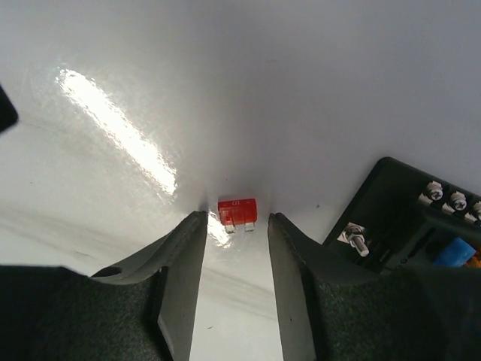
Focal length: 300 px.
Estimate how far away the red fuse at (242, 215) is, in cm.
15.4
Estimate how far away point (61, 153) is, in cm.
13.4
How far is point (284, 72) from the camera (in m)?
0.122
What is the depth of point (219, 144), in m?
0.135
